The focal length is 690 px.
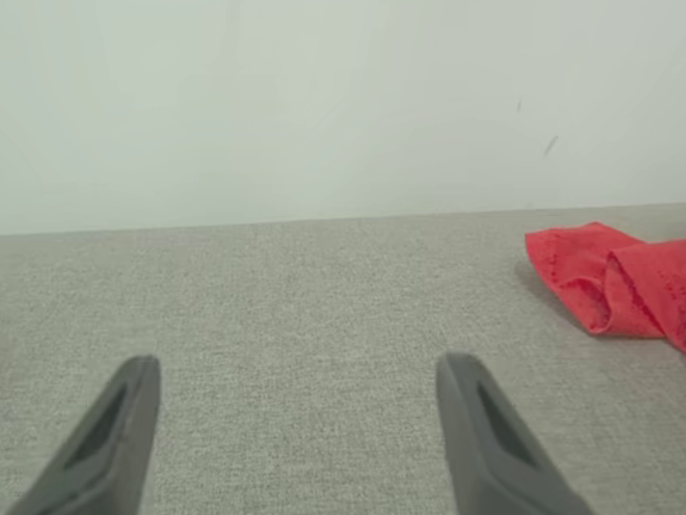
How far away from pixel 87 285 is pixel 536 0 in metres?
0.433

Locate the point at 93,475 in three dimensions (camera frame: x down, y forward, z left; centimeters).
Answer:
(2.7, 7.9, 3.1)

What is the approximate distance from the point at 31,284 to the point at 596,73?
49.4cm

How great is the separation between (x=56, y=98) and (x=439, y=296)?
397mm

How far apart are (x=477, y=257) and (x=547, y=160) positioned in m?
0.286

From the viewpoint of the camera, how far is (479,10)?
0.594m

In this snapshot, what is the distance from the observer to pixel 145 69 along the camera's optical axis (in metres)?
0.576

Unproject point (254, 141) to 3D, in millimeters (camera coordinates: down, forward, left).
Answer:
(-100, 608, 78)

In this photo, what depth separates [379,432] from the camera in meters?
0.254

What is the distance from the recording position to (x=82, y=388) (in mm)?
280

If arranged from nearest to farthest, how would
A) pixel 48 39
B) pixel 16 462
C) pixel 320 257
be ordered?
pixel 16 462, pixel 320 257, pixel 48 39

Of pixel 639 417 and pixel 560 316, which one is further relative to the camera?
pixel 560 316

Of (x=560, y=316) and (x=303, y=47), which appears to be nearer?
(x=560, y=316)

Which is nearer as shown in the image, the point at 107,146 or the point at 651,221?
the point at 651,221

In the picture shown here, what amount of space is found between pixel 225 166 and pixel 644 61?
36.9 centimetres

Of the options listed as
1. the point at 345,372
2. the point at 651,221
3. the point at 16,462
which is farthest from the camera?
the point at 651,221

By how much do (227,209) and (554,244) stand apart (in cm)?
33.9

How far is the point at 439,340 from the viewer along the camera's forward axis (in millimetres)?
310

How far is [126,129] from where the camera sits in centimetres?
59.0

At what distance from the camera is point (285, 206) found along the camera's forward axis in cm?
63.0

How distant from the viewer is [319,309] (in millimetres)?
337

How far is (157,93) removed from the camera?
0.583 m

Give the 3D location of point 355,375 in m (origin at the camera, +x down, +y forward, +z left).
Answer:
(0.050, 0.286, -0.005)
